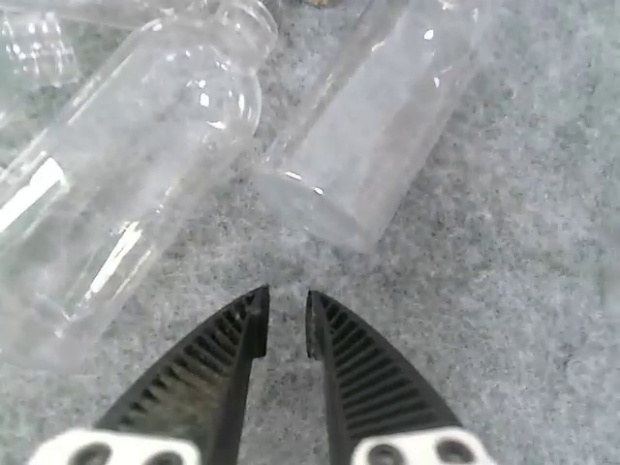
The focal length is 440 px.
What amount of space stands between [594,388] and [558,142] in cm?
9.2

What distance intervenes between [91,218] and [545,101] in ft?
0.55

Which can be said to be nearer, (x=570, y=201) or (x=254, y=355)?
(x=254, y=355)

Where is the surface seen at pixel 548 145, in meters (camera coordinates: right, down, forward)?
(0.088, -0.033, 0.167)

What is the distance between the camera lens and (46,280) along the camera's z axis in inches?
5.09

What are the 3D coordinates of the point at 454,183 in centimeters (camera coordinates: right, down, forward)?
(4.9, -1.8, 15.8)

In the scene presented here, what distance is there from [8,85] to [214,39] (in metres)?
0.07

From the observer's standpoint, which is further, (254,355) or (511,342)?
(511,342)

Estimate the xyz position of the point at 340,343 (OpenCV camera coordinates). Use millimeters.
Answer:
(6, 28, 113)

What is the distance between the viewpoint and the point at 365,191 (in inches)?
5.95

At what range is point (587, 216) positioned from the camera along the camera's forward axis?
166 millimetres

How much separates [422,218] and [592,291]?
7.1cm

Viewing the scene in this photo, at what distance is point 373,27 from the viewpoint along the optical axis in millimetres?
160

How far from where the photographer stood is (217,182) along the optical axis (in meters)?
0.14

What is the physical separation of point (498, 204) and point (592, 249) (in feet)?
0.14

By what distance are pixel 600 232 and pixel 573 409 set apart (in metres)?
0.07

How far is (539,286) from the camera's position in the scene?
159mm

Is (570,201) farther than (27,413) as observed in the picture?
Yes

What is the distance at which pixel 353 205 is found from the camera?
150 millimetres

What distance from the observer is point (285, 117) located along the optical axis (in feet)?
0.49

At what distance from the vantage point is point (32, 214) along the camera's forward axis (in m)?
0.13
